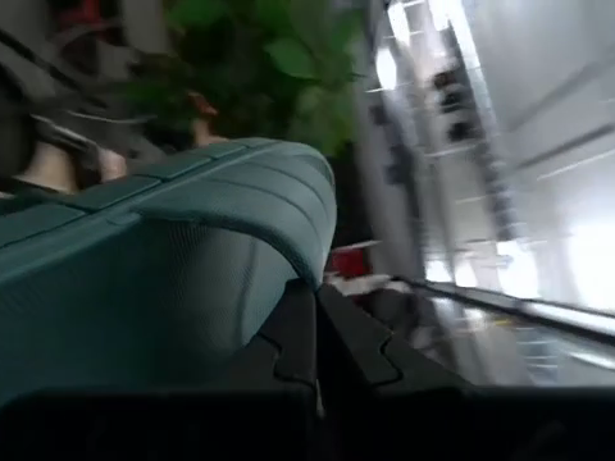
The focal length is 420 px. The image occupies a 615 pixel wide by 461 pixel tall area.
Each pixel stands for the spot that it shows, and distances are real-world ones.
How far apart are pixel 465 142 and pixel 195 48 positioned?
4.38m

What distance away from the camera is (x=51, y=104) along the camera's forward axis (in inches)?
16.62

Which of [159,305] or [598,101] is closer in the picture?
[159,305]

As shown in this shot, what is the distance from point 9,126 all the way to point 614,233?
3391 mm

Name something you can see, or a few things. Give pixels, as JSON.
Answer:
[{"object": "dark teal slide", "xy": [91, 268]}]

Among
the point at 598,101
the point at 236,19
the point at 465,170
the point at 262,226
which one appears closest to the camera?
the point at 262,226

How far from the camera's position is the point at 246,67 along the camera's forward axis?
0.29 meters

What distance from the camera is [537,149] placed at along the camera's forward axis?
11.558 ft

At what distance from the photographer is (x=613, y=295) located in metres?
2.93

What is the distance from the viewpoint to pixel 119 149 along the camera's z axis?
2773 mm

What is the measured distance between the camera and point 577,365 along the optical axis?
138.78 inches

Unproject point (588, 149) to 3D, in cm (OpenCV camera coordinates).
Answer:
(193.3, -56.1, 301.5)

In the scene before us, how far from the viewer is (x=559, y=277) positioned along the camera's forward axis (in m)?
3.41

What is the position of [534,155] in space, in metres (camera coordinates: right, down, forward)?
(1.864, -0.617, 3.568)

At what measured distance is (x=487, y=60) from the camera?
3832mm

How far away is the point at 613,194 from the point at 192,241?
3397mm

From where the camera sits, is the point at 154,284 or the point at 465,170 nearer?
the point at 154,284

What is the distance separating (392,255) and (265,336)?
4581 mm
